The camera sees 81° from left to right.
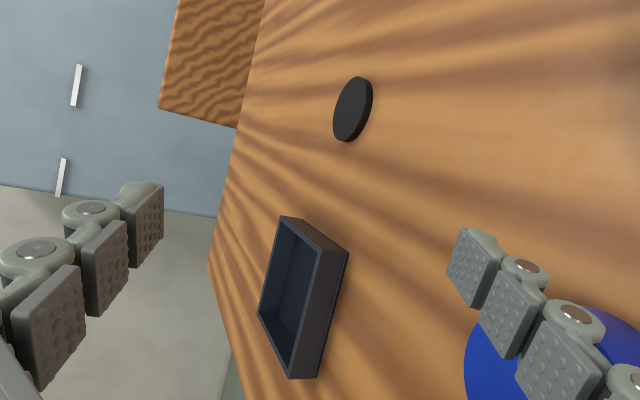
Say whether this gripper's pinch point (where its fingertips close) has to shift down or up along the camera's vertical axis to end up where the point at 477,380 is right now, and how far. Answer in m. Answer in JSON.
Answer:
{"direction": "down", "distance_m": 0.068}

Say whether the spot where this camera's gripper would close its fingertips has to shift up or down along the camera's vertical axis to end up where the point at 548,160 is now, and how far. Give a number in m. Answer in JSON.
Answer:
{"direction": "up", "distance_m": 0.033}

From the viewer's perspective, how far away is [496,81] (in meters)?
0.230

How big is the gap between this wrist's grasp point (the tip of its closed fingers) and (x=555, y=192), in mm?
125

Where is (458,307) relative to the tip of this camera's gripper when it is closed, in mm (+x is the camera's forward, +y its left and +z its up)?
(76, -86, -53)

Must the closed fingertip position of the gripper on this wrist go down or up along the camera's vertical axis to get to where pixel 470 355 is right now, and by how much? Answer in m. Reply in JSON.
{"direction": "down", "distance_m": 0.059}

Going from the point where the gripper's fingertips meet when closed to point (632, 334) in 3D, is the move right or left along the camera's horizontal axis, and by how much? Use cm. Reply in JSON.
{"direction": "right", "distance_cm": 12.0}

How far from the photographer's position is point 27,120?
1909mm

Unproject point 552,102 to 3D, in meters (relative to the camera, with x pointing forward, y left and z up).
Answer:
(0.194, -0.121, 0.051)

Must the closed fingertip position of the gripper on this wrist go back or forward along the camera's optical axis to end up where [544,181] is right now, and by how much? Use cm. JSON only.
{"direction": "forward", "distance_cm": 4.1}

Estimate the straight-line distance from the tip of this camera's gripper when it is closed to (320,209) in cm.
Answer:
27.6

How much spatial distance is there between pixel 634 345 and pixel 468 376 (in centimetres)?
6.4

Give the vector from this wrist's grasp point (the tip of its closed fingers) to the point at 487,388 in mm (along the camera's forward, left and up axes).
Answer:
(11, -74, -69)

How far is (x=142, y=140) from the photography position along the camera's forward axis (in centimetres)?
213.0

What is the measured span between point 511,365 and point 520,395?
11mm

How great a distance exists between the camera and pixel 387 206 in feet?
1.014

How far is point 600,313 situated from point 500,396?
5.3cm

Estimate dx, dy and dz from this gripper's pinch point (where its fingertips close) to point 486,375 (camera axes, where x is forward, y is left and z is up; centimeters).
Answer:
(1.2, -7.5, -6.4)

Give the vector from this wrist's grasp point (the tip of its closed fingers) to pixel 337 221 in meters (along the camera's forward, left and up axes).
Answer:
(0.234, -0.020, -0.010)

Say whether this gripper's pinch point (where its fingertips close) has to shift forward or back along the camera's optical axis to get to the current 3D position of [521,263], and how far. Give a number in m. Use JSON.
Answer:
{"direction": "back", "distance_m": 0.022}
